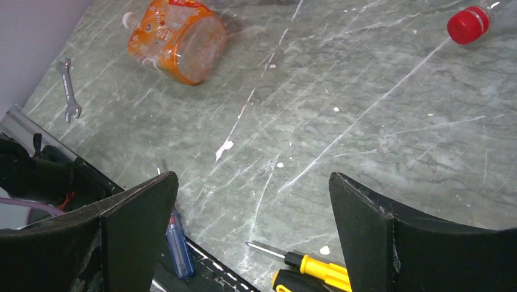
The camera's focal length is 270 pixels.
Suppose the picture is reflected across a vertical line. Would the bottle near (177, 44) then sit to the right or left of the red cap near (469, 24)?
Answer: Right
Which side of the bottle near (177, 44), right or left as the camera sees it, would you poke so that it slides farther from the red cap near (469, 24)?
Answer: Right
